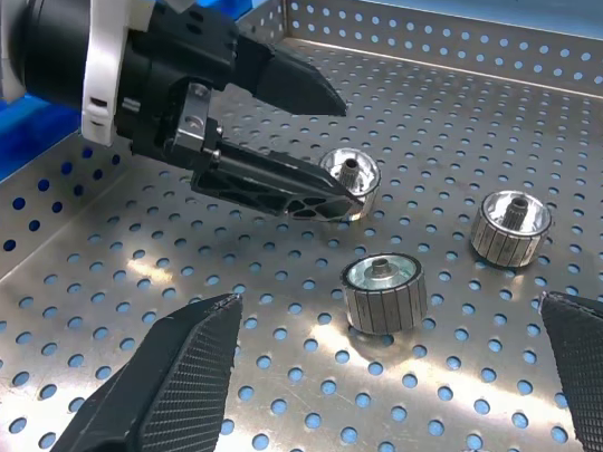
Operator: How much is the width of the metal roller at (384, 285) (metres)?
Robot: 0.034 metres.
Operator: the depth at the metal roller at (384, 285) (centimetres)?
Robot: 18.8 centimetres.
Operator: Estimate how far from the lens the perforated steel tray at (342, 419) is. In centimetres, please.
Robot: 18.2 centimetres.
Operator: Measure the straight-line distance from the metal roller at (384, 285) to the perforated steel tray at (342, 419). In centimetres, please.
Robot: 5.8 centimetres.
